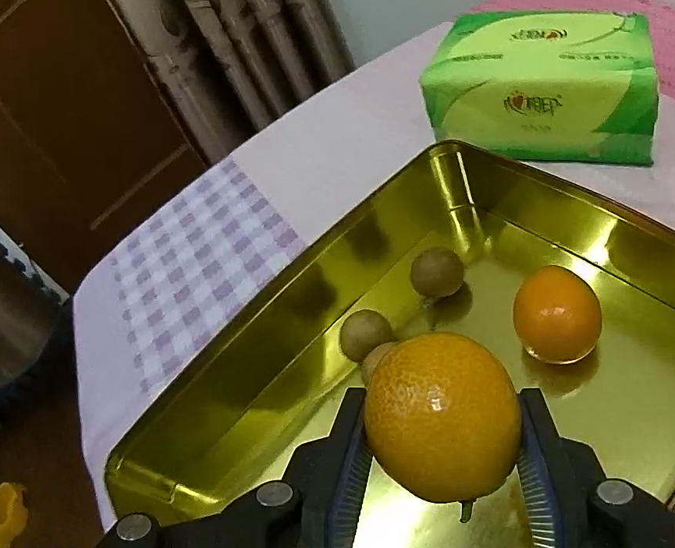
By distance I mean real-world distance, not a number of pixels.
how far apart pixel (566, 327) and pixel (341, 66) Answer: 1079 millimetres
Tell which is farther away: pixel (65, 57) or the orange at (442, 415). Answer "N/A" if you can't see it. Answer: pixel (65, 57)
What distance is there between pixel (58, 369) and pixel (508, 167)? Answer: 1370 millimetres
